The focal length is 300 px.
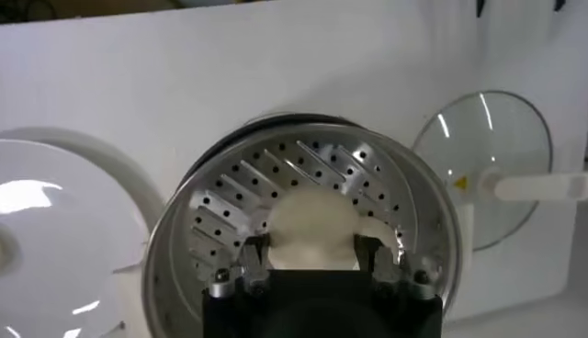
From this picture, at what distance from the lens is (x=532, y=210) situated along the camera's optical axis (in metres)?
0.569

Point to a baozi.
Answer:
[310,225]

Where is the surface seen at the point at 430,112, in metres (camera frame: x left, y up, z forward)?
(-0.215, 0.094, 0.485)

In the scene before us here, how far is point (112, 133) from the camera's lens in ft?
1.363

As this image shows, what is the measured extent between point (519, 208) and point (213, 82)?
586 millimetres

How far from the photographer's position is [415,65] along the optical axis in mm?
462

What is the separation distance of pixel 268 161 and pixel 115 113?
0.252m

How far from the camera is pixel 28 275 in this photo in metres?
0.436

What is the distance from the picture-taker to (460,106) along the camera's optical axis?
48.8cm

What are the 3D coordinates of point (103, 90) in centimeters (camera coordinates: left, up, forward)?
(26.1, 10.7, 40.1)

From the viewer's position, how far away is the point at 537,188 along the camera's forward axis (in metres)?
0.463

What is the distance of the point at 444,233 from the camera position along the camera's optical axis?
0.979ft

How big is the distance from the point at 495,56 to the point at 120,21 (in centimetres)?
55.6

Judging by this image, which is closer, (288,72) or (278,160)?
(278,160)

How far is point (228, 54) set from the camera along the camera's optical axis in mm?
416

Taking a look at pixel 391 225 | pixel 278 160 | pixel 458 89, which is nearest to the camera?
pixel 278 160

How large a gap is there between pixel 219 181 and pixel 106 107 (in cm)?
22.8

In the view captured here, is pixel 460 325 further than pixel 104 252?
Yes
